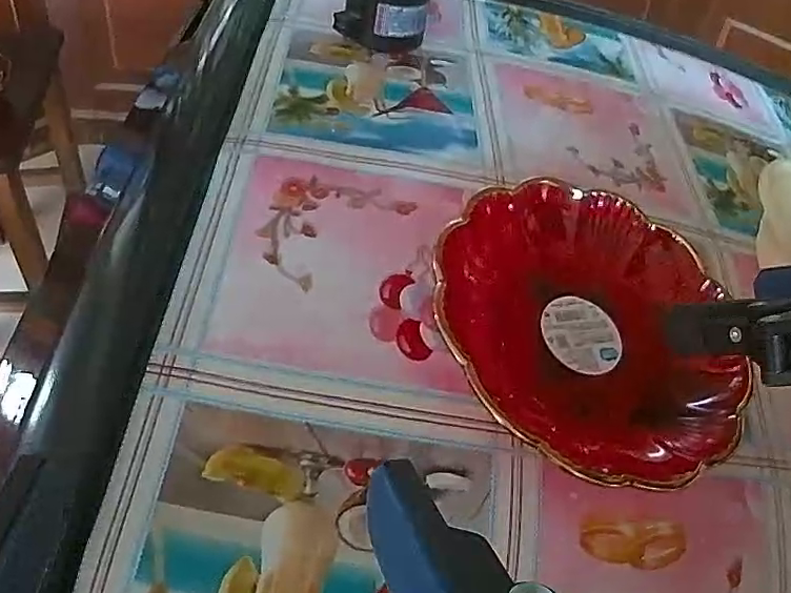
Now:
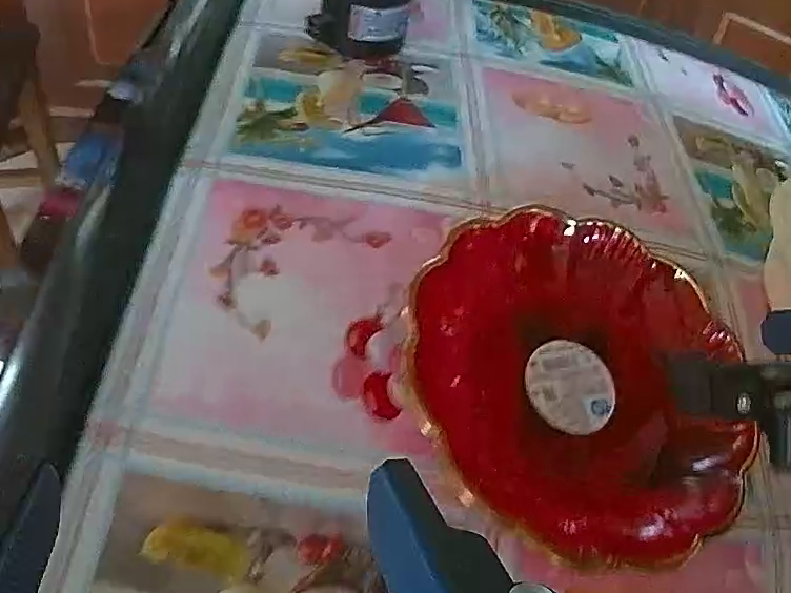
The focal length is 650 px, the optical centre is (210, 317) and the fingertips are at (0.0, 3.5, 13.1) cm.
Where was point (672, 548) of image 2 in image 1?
[679, 469]
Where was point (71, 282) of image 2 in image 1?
[109, 276]
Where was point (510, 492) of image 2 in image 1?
[531, 419]
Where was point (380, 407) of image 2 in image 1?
[413, 348]
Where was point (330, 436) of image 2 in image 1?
[370, 373]
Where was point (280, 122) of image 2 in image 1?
[313, 106]
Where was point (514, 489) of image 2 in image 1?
[535, 417]
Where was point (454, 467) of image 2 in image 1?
[482, 396]
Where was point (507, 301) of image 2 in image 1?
[522, 259]
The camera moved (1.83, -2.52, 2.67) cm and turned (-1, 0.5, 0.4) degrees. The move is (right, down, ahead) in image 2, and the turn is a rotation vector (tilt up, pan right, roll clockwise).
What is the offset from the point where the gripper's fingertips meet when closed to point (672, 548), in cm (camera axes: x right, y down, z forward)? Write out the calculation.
Match in image 1: (679, 469)
Lens distortion: too large to triangulate
Estimated depth ~ 17.2 cm
Right of the camera ~ 15.9 cm
Down from the camera ~ 8.0 cm
From the fingertips = (right, down, depth) - fingertips = (15.9, 8.0, 17.2) - (0.0, 3.5, 13.1) = (15.9, 4.5, 4.1) cm
Between the fingers? no
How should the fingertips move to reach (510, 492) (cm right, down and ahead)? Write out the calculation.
Match in image 1: (531, 419)
Lens distortion: too large to triangulate
Estimated depth ~ 19.2 cm
Right of the camera ~ 9.9 cm
Down from the camera ~ 5.8 cm
From the fingertips = (right, down, depth) - fingertips = (9.9, 5.8, 19.2) - (0.0, 3.5, 13.1) = (9.9, 2.3, 6.1) cm
Between the fingers? no
